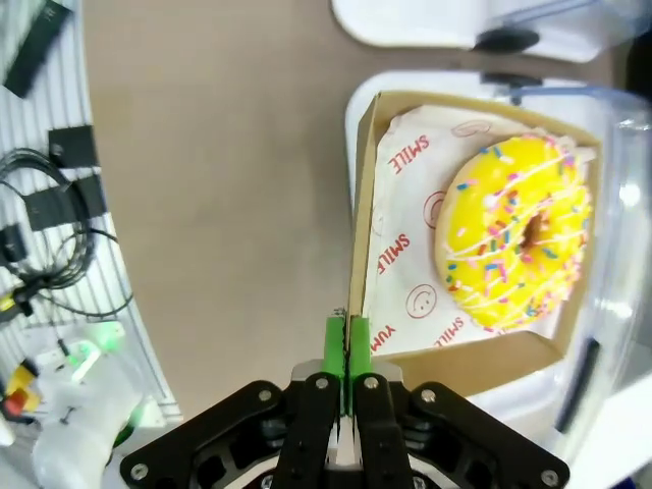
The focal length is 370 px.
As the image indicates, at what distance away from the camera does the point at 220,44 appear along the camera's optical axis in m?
0.288

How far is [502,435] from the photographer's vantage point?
8.4 centimetres

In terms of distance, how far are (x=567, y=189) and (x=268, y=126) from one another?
25.8 centimetres

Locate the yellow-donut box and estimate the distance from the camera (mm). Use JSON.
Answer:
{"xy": [478, 359], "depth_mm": 188}

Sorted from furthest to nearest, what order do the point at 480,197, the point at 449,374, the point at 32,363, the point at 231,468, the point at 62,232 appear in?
the point at 32,363 → the point at 62,232 → the point at 449,374 → the point at 480,197 → the point at 231,468

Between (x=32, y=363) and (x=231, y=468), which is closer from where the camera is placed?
(x=231, y=468)

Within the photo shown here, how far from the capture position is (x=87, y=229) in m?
0.465

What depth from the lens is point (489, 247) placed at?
0.141 m

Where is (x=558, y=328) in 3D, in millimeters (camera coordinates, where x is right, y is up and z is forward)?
(144, -47, 194)

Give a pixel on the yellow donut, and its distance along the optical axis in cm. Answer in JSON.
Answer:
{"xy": [478, 256], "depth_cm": 14.3}

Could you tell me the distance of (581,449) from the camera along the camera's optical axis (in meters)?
0.753

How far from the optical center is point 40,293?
0.492 meters

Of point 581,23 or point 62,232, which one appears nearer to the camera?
point 581,23

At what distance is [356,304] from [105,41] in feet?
1.132

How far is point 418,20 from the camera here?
286mm

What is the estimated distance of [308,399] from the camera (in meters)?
0.100

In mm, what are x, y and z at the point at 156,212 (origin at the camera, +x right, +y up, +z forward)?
(-170, 41, 338)

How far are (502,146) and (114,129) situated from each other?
335 millimetres

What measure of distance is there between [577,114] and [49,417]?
79.9 cm
